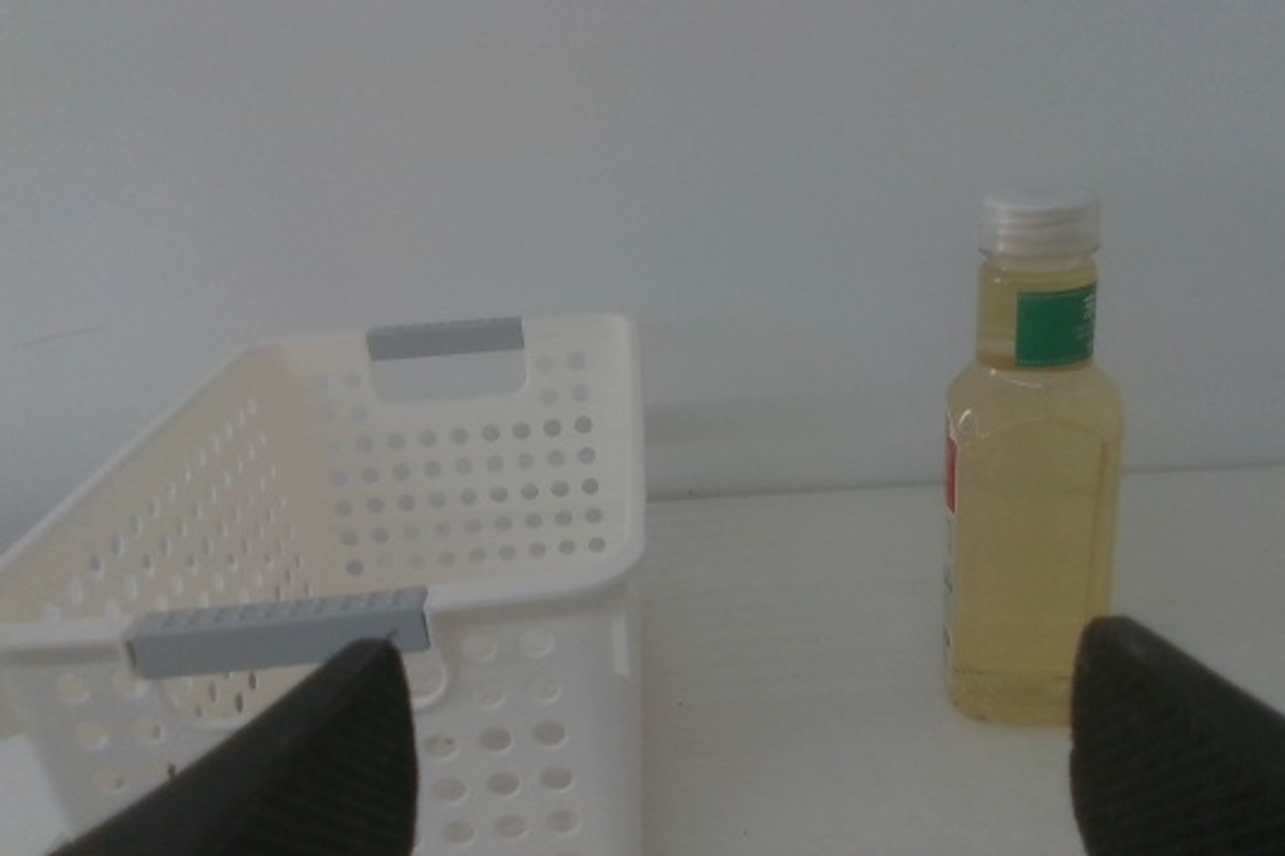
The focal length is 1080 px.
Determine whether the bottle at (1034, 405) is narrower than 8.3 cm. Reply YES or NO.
YES
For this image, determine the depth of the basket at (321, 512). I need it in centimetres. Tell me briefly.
Measured from the camera, the basket at (321, 512) is 51.7 cm away.
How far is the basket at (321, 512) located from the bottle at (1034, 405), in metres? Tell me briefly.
The bottle at (1034, 405) lies at a distance from the basket at (321, 512) of about 0.336 m.
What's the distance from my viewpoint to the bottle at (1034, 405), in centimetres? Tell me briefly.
The range from the camera to the bottle at (1034, 405) is 36.2 cm.
